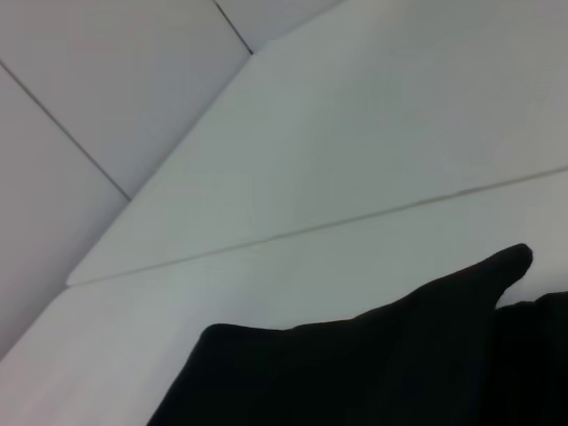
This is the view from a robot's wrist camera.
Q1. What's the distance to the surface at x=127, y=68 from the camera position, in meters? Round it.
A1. I'd estimate 1.01 m.

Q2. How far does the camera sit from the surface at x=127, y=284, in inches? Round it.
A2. Estimated at 28 in.

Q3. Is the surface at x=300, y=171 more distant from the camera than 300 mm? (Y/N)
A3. Y

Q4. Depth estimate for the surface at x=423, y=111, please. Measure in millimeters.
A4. That's 566 mm.

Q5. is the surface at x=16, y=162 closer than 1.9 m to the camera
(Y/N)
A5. Y

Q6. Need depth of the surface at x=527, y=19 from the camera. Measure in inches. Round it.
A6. The surface at x=527, y=19 sits about 23 in away.

